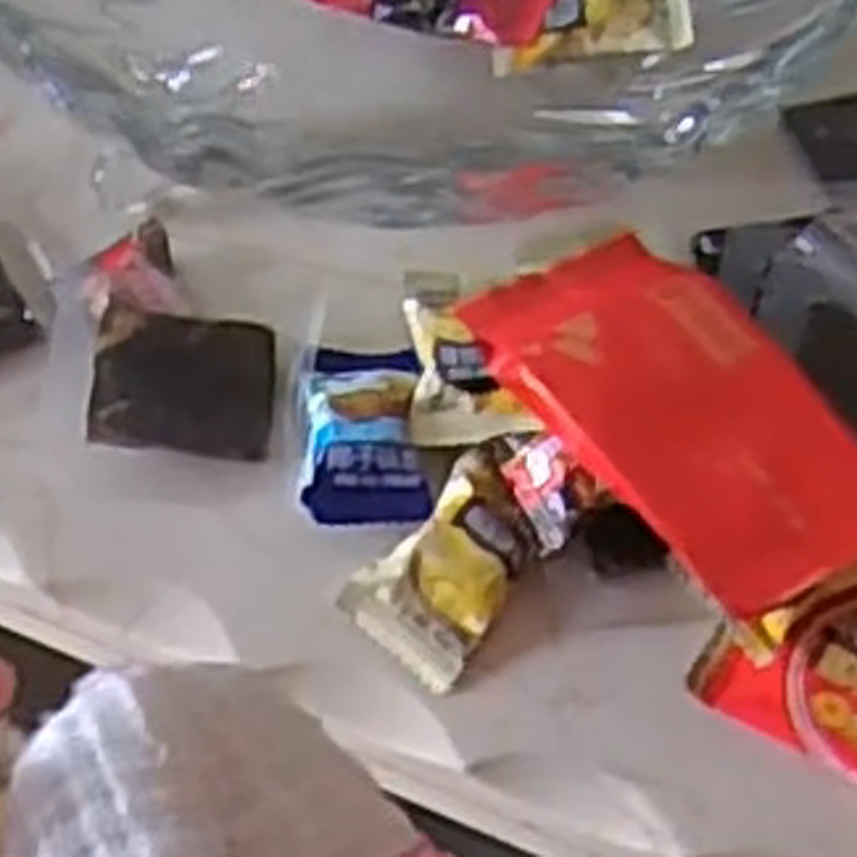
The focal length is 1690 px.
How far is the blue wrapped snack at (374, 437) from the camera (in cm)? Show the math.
Opposite edges: (366, 354), (366, 527)
Physical size ≈ 4.0 cm
Apparent size = 527 − 354 = 173 px
Depth = focal length × physical size / apparent size = 1690 × 4.0 / 173 = 39.1 cm
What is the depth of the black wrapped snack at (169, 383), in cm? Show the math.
Opposite edges: (92, 370), (277, 392)
Physical size ≈ 4.3 cm
Apparent size = √((277 − 92)² + (392 − 370)²) = 186 px
Depth = focal length × physical size / apparent size = 1690 × 4.3 / 186 = 39.1 cm
